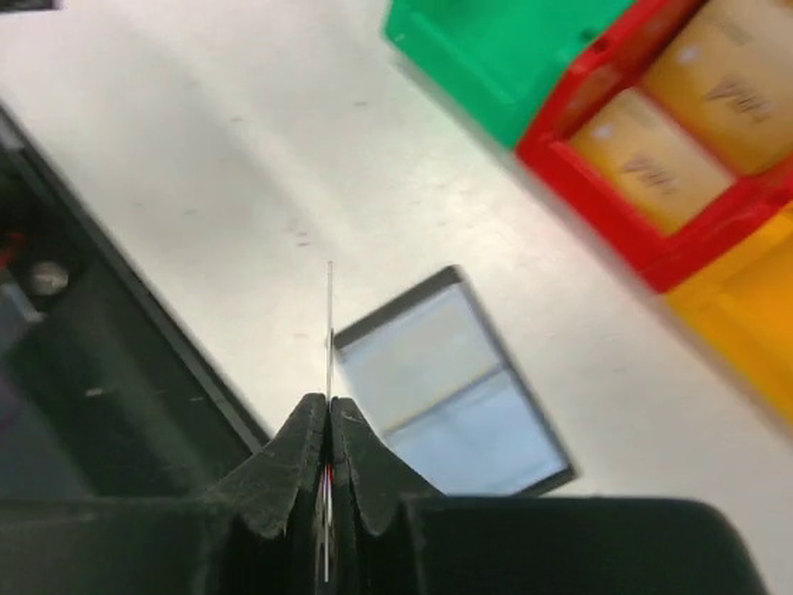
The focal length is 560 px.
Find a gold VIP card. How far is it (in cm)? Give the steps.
Location: (656, 166)
Edges: (599, 110), (701, 208)
Span in the image = √((701 − 599)² + (208 − 110)²) = 141 px
Physical span ≈ 8.5 cm
Distance = focal length × physical span / span in the image = 560 × 8.5 / 141 = 33.8 cm
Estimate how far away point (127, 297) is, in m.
0.46
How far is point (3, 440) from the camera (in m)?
0.50
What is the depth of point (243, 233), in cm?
42.6
